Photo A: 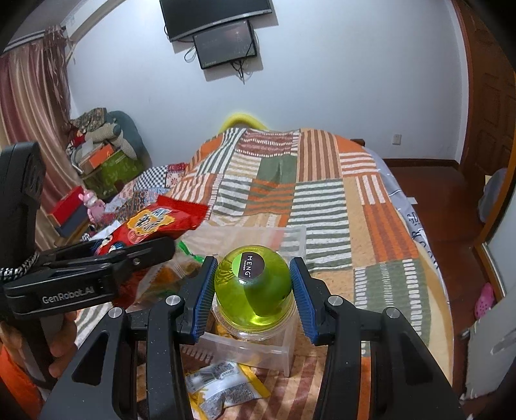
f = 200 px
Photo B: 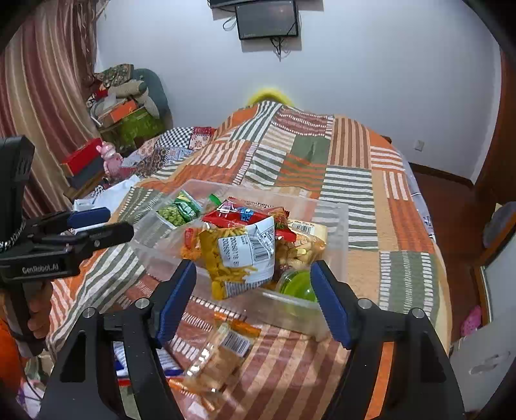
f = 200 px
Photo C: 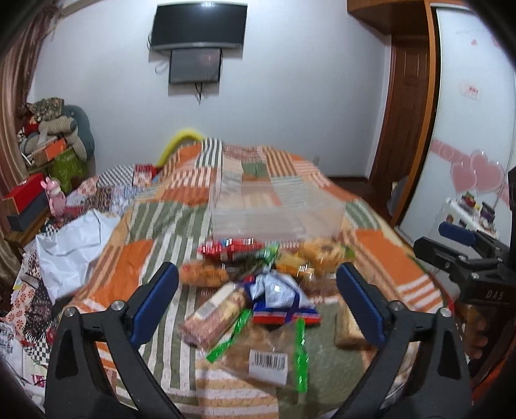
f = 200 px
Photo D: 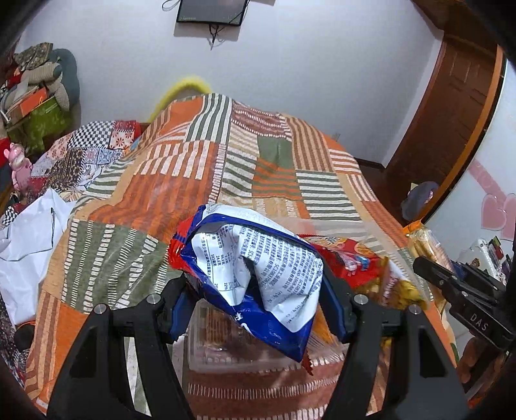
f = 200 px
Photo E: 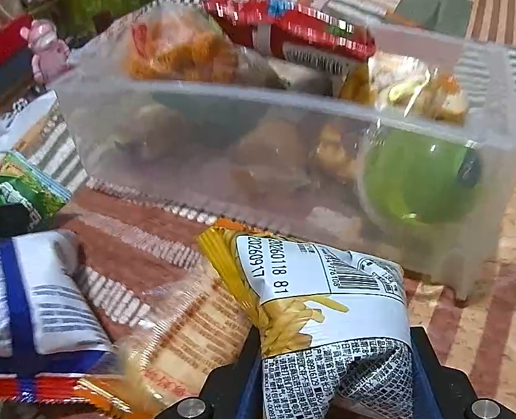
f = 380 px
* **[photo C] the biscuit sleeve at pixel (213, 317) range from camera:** 20.6 cm
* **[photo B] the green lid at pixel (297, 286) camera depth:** 18.6 cm
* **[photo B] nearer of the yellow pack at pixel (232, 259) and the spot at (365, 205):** The yellow pack at pixel (232, 259)
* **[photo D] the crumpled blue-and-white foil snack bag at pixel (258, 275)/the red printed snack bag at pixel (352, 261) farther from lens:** The red printed snack bag
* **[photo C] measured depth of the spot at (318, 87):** 156.3 cm
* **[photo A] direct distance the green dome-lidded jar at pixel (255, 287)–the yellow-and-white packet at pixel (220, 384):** 13.5 cm
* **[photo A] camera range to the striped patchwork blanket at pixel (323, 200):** 42.1 cm
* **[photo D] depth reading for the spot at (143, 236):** 21.7 cm
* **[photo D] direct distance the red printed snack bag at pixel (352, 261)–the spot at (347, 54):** 163.4 cm
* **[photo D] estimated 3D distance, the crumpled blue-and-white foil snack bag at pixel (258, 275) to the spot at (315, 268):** 2.7 cm
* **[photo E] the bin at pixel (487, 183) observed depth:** 10.8 cm
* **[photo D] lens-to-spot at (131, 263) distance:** 18.7 cm
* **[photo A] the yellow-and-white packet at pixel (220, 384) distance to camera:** 13.4 cm
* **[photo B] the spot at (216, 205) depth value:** 30.5 cm
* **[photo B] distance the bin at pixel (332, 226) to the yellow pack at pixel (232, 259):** 17.7 cm
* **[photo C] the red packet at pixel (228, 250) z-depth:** 25.9 cm
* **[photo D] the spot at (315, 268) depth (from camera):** 8.6 cm
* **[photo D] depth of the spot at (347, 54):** 105.4 cm
